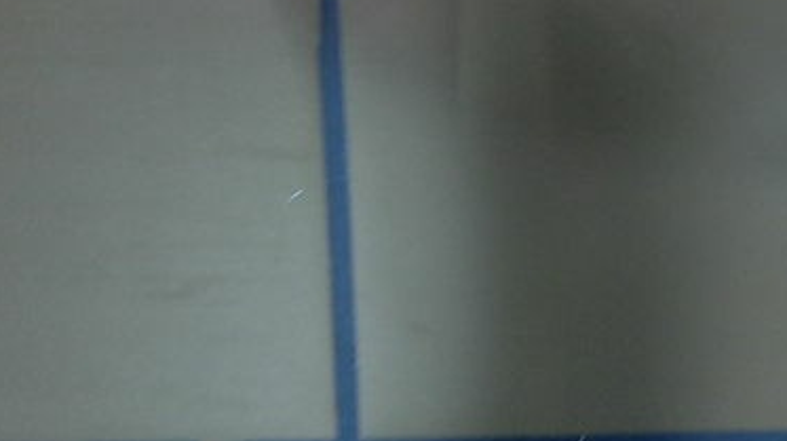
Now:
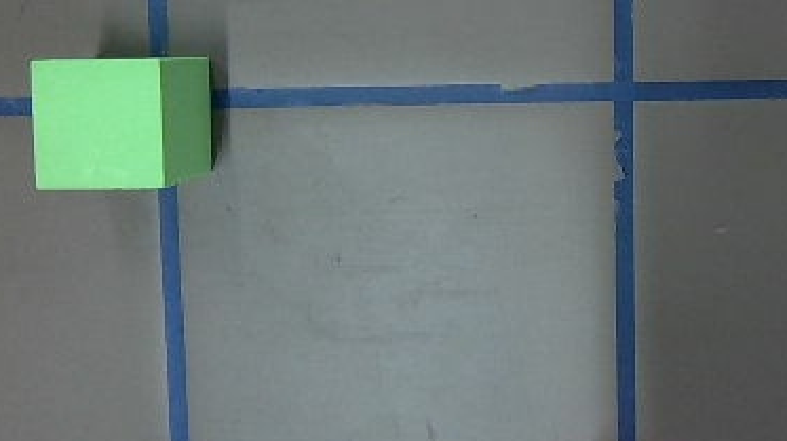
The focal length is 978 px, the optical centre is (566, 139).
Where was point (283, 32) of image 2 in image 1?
out of view
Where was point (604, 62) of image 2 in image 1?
[324, 417]
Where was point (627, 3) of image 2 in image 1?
[350, 350]
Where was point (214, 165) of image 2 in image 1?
out of view
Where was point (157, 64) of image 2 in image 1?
out of view
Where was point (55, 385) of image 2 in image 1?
out of view
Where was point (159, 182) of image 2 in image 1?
out of view
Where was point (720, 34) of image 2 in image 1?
[463, 386]
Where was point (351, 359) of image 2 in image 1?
out of view
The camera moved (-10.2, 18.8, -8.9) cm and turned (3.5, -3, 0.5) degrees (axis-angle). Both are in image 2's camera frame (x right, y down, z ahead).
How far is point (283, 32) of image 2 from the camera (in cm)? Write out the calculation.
In image 1: out of view, so can't triangulate
Depth by eye ≈ 51.0 cm
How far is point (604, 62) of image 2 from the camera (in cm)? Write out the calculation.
In image 1: (324, 417)
Lens distortion: small
With the camera's turn undone = (324, 417) rotated by (-3.5, 3, -0.5) degrees = (376, 481)
Shift in y = 481 - 62 = 419 px
Pixels from centre = 481 - 139 = 342 px
Depth = (focal length × move down - pixels from centre × move ahead) / shift = (978 × 18.8 - 342 × (-8.9)) / 419 = (18386.4 - (-3043.8)) / 419 = 21430.2 / 419 = 51.1 cm
